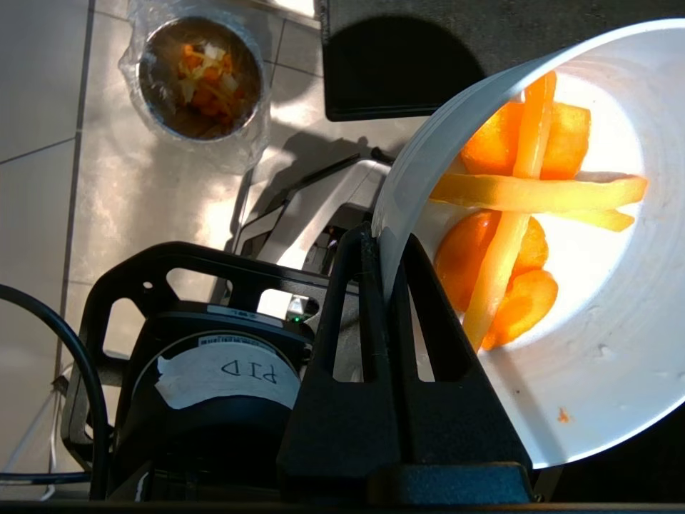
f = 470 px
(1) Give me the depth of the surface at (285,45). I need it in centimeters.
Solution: 99.1
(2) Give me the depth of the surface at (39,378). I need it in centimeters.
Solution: 98.7
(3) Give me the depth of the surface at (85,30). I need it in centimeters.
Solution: 85.8
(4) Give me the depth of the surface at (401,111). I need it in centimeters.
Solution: 27.6
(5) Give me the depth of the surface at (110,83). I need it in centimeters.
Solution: 94.6
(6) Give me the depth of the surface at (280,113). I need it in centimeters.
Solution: 103.8
